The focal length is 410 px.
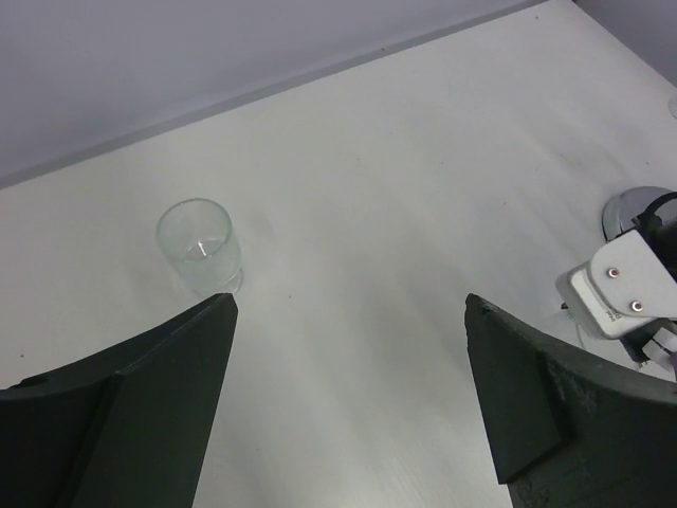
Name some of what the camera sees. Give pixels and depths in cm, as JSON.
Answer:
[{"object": "white table", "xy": [402, 159], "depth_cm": 57.0}]

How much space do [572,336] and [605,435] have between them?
46.3 cm

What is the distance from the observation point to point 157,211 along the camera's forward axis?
1.679 feet

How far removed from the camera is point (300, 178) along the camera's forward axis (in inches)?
21.50

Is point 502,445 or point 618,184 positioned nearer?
point 502,445

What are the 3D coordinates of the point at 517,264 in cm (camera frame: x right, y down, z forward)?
(21.4, 1.1, 50.7)

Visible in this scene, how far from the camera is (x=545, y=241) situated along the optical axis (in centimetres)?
52.4

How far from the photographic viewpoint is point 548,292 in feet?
1.616

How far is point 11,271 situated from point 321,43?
0.510 meters

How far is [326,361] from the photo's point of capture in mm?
441

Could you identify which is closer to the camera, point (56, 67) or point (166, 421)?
point (166, 421)

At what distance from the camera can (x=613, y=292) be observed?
0.691 ft

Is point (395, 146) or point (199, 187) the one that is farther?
point (395, 146)

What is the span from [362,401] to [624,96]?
634 mm

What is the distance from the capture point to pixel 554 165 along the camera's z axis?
58.2 cm

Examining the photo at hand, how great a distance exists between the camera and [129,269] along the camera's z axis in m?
0.475

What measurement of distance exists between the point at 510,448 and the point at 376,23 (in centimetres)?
68.2

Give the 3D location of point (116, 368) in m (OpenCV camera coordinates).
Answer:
(-0.046, 0.023, 0.083)
